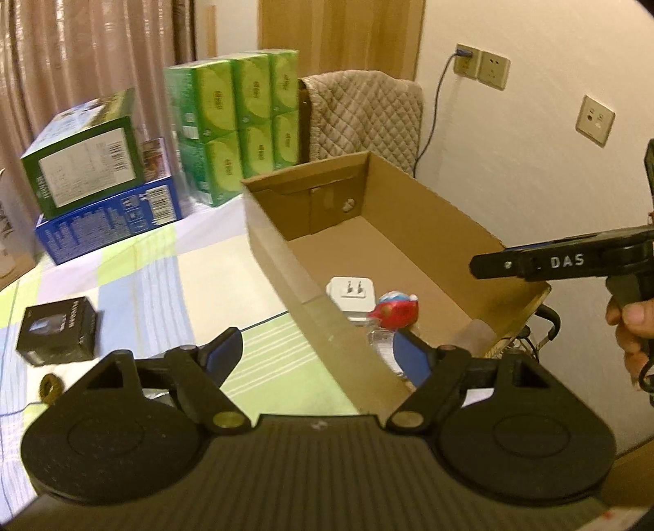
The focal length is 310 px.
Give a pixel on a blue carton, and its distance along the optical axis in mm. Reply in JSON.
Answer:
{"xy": [110, 219], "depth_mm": 430}

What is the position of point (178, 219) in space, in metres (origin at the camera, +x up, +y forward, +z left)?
(0.073, 0.509, 0.256)

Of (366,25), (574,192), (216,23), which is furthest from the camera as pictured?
(216,23)

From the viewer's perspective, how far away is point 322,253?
18.44 inches

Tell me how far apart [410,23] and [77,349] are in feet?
3.427

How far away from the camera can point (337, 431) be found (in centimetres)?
5.7

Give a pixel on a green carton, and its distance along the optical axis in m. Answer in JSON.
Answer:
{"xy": [88, 153], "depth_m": 0.343}

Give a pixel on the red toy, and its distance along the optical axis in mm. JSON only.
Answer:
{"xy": [395, 313], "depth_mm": 336}

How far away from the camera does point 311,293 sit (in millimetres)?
277

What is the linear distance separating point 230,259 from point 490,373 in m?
0.421

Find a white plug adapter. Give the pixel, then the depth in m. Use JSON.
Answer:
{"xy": [352, 292], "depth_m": 0.377}

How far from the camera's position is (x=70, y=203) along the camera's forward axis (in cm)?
37.0

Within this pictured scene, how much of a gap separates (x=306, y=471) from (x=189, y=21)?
1.487m

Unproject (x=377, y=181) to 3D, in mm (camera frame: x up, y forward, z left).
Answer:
(123, 468, -91)

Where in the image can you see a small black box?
(57,330)

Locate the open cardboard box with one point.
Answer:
(282, 262)

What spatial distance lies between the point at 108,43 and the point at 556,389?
61.23 inches

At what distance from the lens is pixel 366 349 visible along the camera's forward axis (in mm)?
217

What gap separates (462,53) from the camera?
0.600m

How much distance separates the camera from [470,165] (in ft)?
2.537

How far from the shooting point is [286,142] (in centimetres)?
61.7

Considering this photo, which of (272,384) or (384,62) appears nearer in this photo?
(272,384)

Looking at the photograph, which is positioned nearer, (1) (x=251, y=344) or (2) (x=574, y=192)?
(1) (x=251, y=344)
